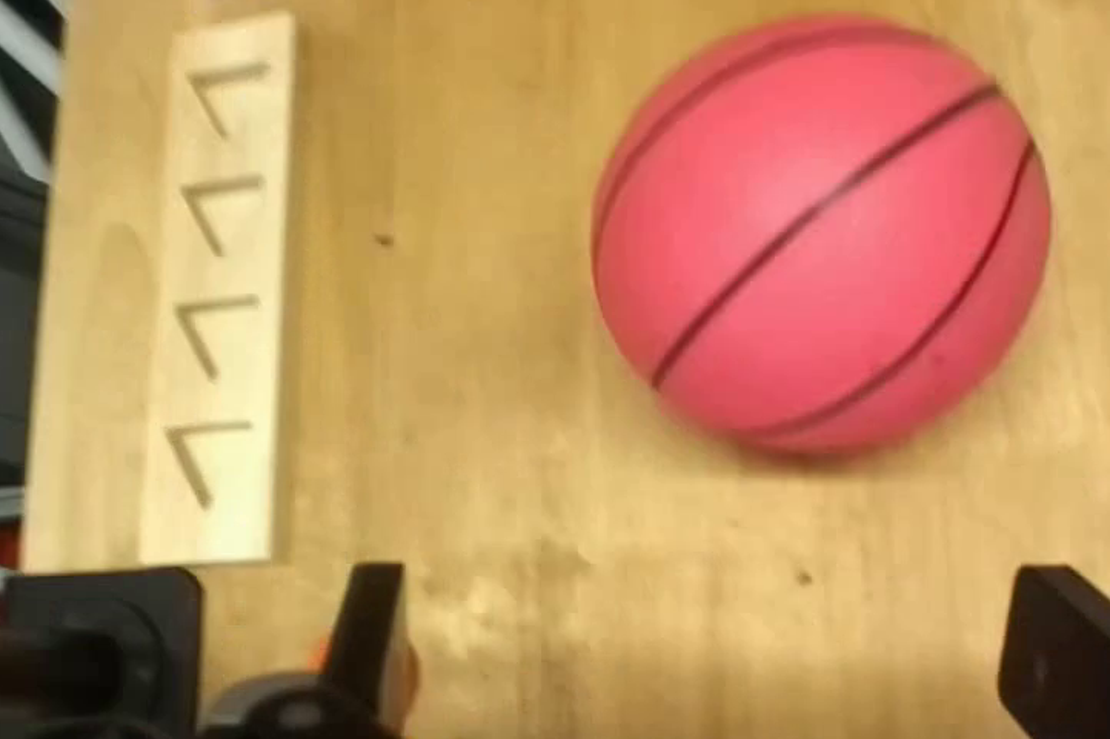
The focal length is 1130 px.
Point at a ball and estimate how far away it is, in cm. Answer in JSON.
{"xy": [823, 205], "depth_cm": 26.3}
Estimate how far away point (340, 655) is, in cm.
12.9
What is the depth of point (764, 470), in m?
0.366
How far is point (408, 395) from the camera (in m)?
0.409
